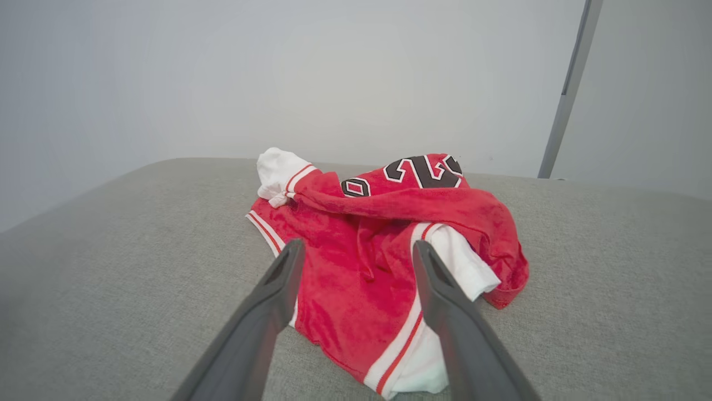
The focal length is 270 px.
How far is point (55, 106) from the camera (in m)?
0.81
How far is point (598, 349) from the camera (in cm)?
17.7
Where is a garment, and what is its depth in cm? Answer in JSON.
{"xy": [369, 237], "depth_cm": 24.5}
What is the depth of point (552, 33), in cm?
47.2
